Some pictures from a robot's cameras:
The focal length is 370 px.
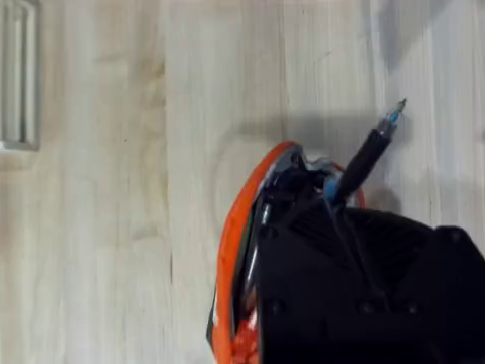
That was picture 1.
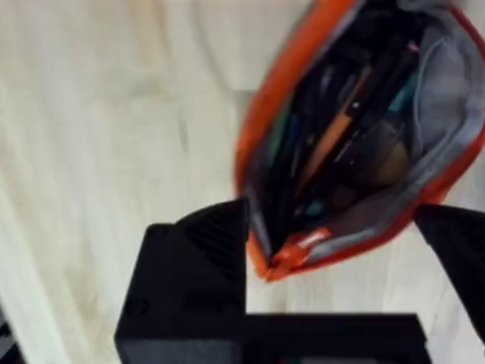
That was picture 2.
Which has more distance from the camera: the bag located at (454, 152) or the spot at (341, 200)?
The spot at (341, 200).

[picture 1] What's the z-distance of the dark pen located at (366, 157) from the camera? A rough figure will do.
181 mm.

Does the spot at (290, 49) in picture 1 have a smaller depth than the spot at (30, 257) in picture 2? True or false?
True.

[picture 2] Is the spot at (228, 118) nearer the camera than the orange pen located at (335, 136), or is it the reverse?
The orange pen located at (335, 136).

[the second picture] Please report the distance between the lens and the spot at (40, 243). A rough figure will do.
438 mm.

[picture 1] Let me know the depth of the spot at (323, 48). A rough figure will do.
387 mm.

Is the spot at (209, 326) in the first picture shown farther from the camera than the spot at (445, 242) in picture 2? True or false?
True.

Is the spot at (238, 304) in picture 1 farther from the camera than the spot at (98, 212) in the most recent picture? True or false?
False.

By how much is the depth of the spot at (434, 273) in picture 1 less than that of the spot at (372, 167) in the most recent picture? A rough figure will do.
126 mm.

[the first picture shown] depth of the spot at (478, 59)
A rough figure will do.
356 mm.

